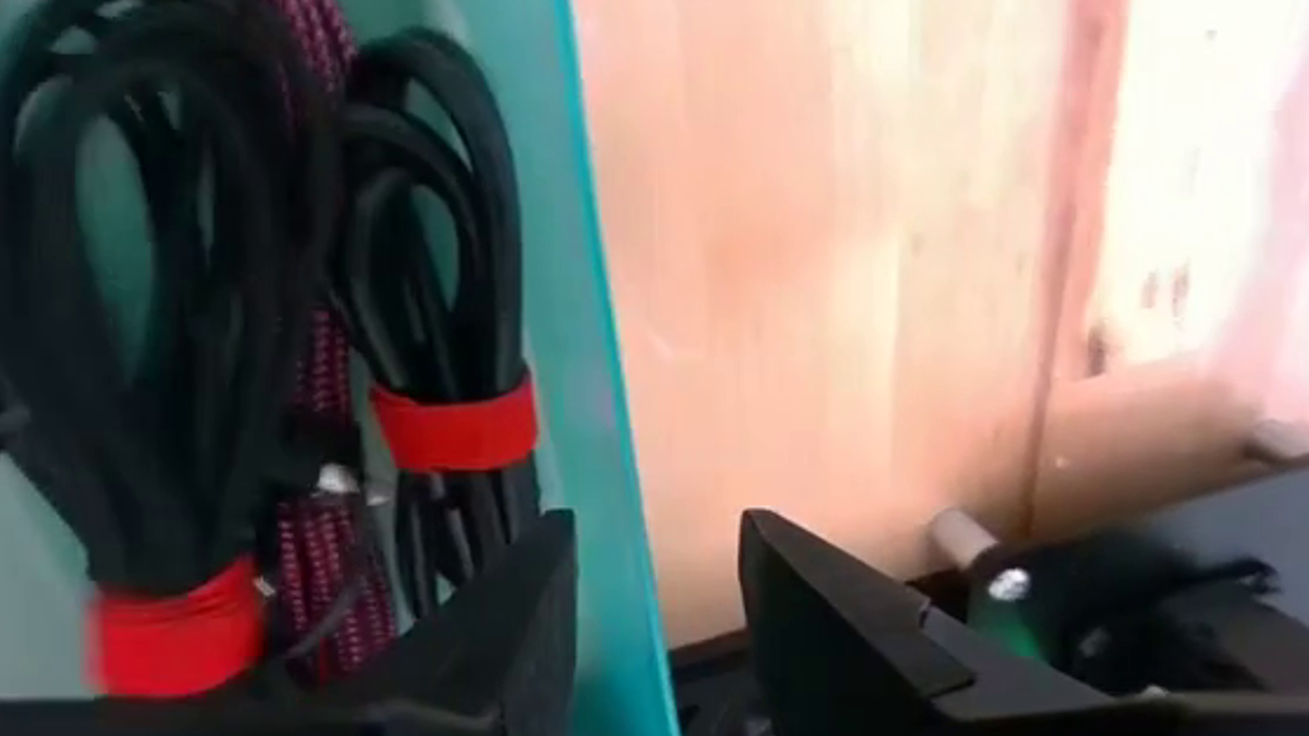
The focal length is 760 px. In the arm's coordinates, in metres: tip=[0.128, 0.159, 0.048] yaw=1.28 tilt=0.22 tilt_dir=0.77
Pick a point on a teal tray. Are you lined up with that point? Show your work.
Teal tray: pixel (598, 332)
Going straight down, the gripper lands at: (599, 382)
Error right in the image ≈ 0.000 m
Error up in the image ≈ 0.011 m
Image right, in the arm's axes = (cos(yaw), sin(yaw)) = (cos(1.28), sin(1.28)) = (0.287, 0.958)
Image up, in the arm's axes = (-sin(yaw), cos(yaw)) = (-0.958, 0.287)
Move = error right × image right + error up × image up = 0.000 × (0.287, 0.958) + 0.011 × (-0.958, 0.287) = (-0.011, 0.003) m
Target = tip + move = (0.128, 0.159) + (-0.011, 0.003) = (0.117, 0.162) m
Length of the move = √((-0.011)² + 0.003²) = 0.011 m
Lined up (within 0.02 m)? 0.011 < 0.02, so yes
